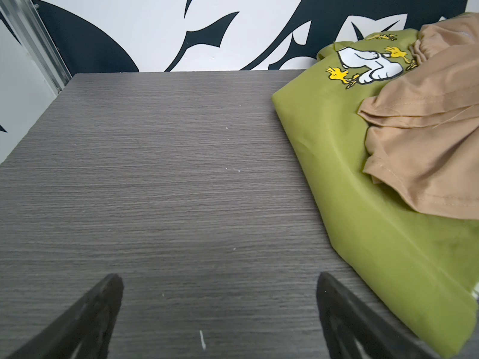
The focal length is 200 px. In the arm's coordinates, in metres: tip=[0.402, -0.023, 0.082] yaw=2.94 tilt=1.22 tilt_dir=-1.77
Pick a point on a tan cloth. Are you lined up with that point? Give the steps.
Tan cloth: pixel (431, 140)
Going straight down, the gripper lands at: (215, 318)
Error right in the picture: about 0.211 m
Error up in the picture: about 0.124 m
Picture right, in the arm's axes = (cos(yaw), sin(yaw)) = (cos(2.94), sin(2.94)) = (-0.980, 0.200)
Picture up, in the arm's axes = (-sin(yaw), cos(yaw)) = (-0.200, -0.980)
Move = error right * picture right + error up * picture up = 0.211 * (-0.980, 0.200) + 0.124 * (-0.200, -0.980) = (-0.232, -0.079) m
Goal = tip + move = (0.402, -0.023) + (-0.232, -0.079) = (0.170, -0.102) m
Length of the move = sqrt((-0.232)^2 + (-0.079)^2) = 0.245 m
Lined up (within 0.02 m)? 0.245 >= 0.02, so no
